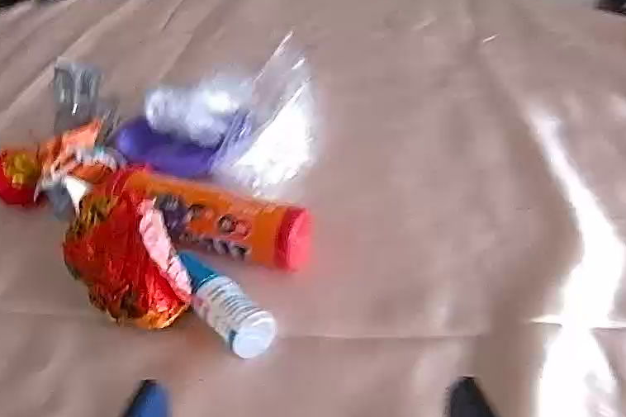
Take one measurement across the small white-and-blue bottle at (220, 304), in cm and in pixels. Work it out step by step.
Actual span ~ 1.9 cm
Opposite edges: (203, 321), (239, 286)
Span in the image = sqrt((239 - 203)**2 + (321 - 286)**2) = 50 px
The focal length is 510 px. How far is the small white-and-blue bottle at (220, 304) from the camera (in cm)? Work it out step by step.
Distance from the camera = focal length * actual span / span in the image = 510 * 1.9 / 50 = 19.4 cm
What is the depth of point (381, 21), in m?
0.397
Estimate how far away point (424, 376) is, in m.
0.180
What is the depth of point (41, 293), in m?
0.216
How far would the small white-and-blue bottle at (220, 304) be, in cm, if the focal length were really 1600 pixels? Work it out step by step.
Distance from the camera = focal length * actual span / span in the image = 1600 * 1.9 / 50 = 60.8 cm
